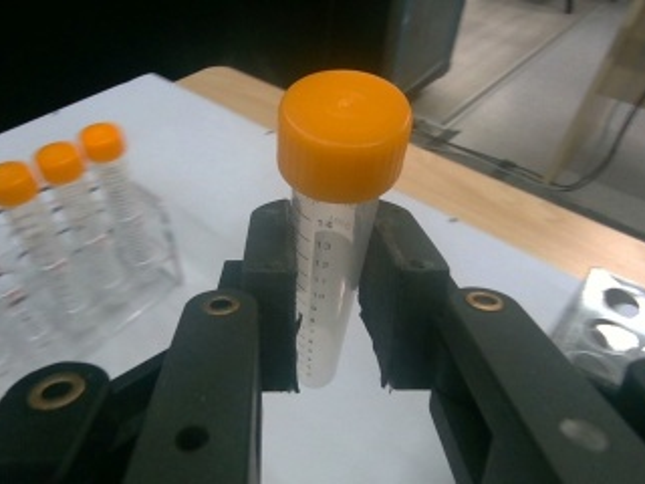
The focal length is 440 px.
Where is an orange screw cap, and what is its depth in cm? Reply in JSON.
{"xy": [57, 156], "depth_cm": 20.2}
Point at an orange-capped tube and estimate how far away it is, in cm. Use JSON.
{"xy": [345, 111], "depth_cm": 6.2}
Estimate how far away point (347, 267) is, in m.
0.086
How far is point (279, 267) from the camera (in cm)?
7.7
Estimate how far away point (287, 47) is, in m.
1.452
